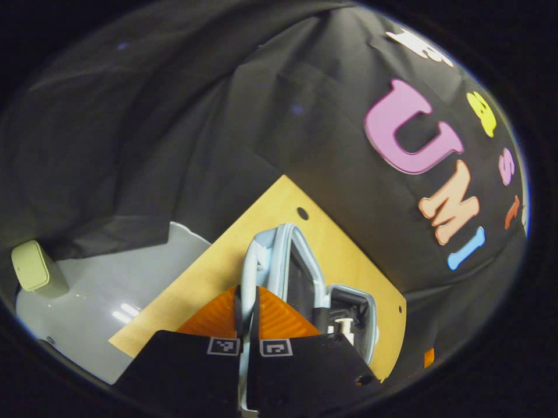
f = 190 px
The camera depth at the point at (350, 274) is 24 inches.
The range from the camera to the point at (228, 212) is 36 inches.
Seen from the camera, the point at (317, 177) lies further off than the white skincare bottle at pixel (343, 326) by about 13 inches.
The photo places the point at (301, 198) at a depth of 28 inches.
